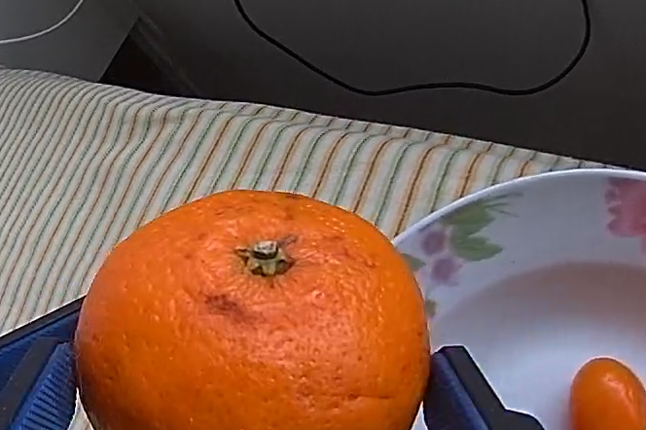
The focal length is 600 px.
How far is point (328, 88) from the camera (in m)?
0.54
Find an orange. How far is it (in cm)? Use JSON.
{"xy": [246, 327], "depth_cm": 9.9}
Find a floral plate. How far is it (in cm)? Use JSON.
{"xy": [543, 273], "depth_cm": 16.0}
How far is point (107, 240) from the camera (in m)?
0.27
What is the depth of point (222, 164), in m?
0.26
